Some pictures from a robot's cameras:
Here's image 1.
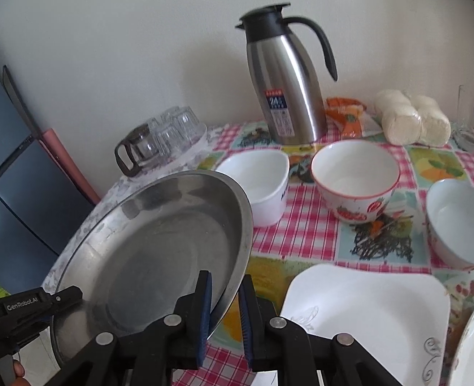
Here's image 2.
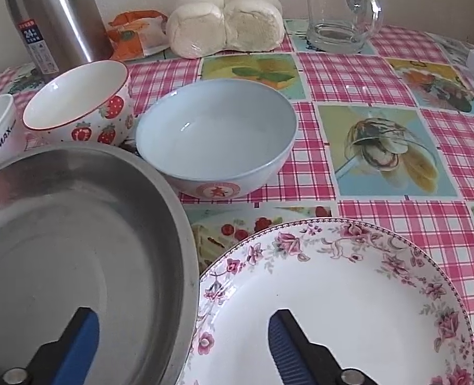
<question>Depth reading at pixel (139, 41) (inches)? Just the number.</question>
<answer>15.4</answer>
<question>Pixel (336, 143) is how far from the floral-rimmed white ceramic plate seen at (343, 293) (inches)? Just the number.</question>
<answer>5.4</answer>
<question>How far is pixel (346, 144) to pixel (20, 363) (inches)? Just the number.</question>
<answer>11.7</answer>
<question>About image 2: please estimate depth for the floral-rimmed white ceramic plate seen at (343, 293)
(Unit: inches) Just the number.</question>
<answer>7.2</answer>
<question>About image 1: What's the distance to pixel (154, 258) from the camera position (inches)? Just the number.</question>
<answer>7.3</answer>
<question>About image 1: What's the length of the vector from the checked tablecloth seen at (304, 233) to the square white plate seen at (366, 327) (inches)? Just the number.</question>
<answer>5.5</answer>
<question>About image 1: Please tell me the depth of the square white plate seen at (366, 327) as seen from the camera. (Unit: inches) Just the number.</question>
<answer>5.9</answer>
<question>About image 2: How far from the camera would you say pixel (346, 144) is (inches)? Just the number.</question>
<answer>10.7</answer>
